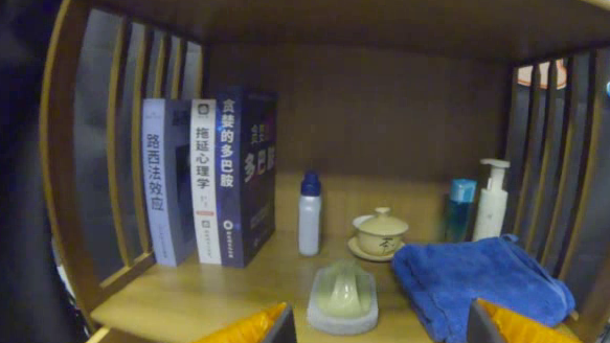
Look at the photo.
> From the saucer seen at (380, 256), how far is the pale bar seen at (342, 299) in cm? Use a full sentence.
distance from the saucer seen at (380, 256) to the pale bar seen at (342, 299) is roughly 17.1 cm
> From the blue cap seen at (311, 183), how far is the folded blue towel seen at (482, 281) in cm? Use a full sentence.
distance from the blue cap seen at (311, 183) to the folded blue towel seen at (482, 281) is roughly 27.5 cm
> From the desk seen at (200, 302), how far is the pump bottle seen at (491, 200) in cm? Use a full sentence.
distance from the desk seen at (200, 302) to the pump bottle seen at (491, 200) is roughly 43.5 cm
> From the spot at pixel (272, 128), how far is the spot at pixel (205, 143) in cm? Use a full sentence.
distance from the spot at pixel (272, 128) to the spot at pixel (205, 143) is roughly 14.8 cm
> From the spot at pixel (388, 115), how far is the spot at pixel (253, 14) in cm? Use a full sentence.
distance from the spot at pixel (388, 115) to the spot at pixel (253, 14) is roughly 29.1 cm
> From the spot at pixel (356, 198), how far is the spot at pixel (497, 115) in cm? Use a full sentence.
distance from the spot at pixel (356, 198) to the spot at pixel (497, 115) is roughly 30.1 cm
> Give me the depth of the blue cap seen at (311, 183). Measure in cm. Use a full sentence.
From the viewpoint of this photo, the blue cap seen at (311, 183) is 48.7 cm away.
